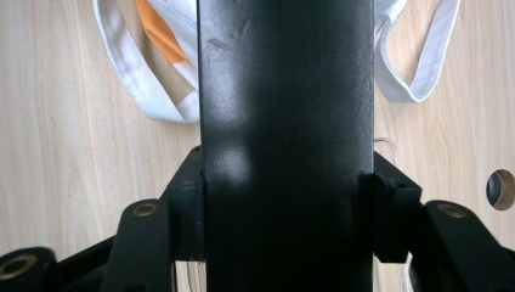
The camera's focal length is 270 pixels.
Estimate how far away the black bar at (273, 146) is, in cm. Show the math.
True size ≈ 4.5 cm
Edges: (203, 146), (372, 146)
Size in pixels = 372 − 203 = 169 px
Distance = focal length × true size ÷ size in pixels = 270 × 4.5 ÷ 169 = 7.2 cm
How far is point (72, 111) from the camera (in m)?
0.214
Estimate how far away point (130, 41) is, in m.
0.194
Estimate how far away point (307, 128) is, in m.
0.068
